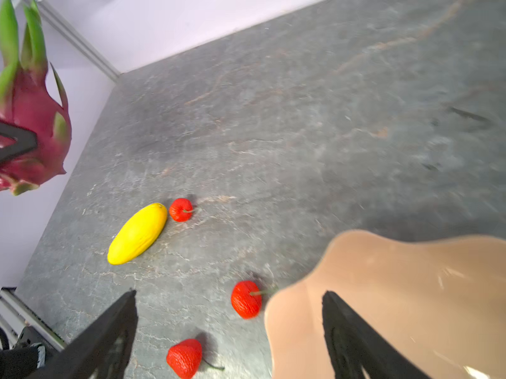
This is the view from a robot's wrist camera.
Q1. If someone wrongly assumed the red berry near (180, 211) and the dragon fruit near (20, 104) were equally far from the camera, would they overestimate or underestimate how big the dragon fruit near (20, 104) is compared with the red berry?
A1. Overestimate

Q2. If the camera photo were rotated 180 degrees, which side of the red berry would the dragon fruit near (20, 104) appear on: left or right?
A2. Right

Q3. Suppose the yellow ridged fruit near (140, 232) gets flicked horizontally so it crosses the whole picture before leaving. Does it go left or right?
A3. Right

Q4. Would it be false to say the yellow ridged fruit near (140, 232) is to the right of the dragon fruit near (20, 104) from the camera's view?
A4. No

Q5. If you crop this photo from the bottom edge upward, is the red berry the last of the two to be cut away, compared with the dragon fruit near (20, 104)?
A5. No

